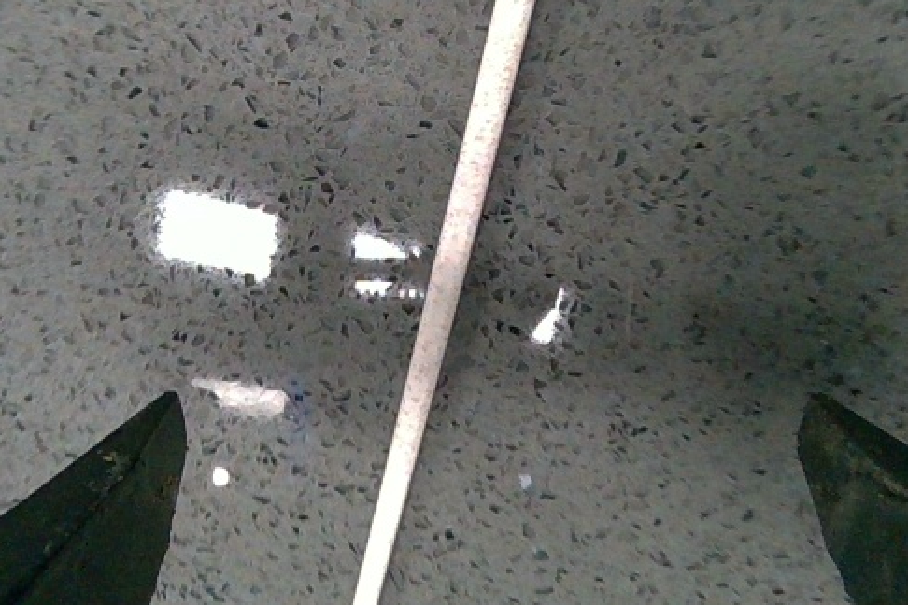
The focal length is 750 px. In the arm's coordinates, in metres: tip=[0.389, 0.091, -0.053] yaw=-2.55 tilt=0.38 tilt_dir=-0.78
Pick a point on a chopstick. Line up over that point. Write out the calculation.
Chopstick: pixel (468, 198)
Spot straight below the gripper: (474, 321)
Offset right in the image ~ -0.002 m
Offset up in the image ~ 0.026 m
Image right, in the arm's axes = (cos(yaw), sin(yaw)) = (cos(-2.55), sin(-2.55)) = (-0.830, -0.558)
Image up, in the arm's axes = (-sin(yaw), cos(yaw)) = (0.558, -0.830)
Move = offset right * image right + offset up * image up = -0.002 * (-0.830, -0.558) + 0.026 * (0.558, -0.830) = (0.016, -0.020) m
Target = tip + move = (0.389, 0.091) + (0.016, -0.020) = (0.405, 0.071) m
Length of the move = sqrt(0.016**2 + (-0.020)**2) = 0.026 m
Lined up already (within 0.02 m)? 0.026 >= 0.02, so no
